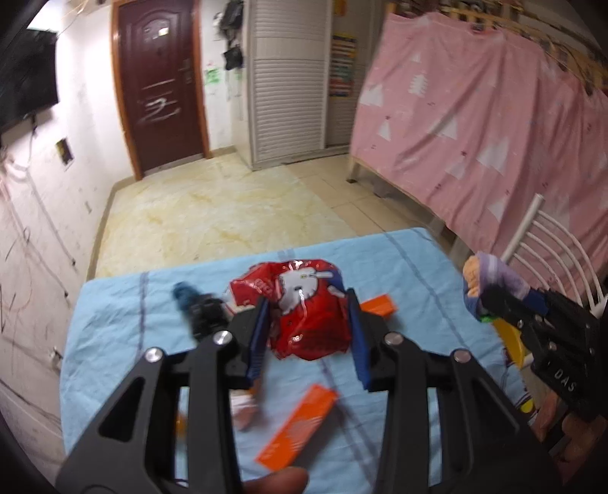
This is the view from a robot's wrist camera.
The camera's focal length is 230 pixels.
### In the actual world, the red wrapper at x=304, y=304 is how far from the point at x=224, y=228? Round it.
1.5 m

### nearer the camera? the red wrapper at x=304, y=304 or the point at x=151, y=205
the red wrapper at x=304, y=304

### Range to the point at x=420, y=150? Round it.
1.3 m

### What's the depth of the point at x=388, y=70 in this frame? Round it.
1.3 m

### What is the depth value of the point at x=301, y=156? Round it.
2.2 m

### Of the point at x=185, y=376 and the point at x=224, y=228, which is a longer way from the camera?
the point at x=224, y=228

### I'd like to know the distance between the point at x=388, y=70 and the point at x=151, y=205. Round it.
2.1 m

